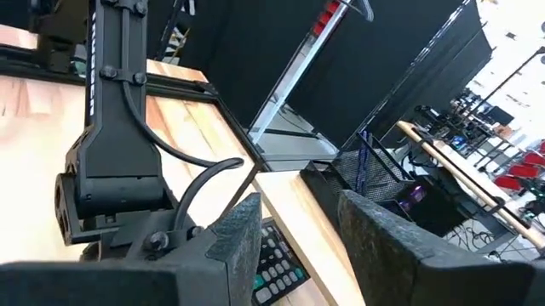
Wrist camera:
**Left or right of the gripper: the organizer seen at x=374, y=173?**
right

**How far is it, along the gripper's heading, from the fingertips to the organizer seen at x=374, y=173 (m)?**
about 0.298 m

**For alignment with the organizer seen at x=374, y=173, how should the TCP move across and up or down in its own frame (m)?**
right: 0.147 m, down: 0.125 m

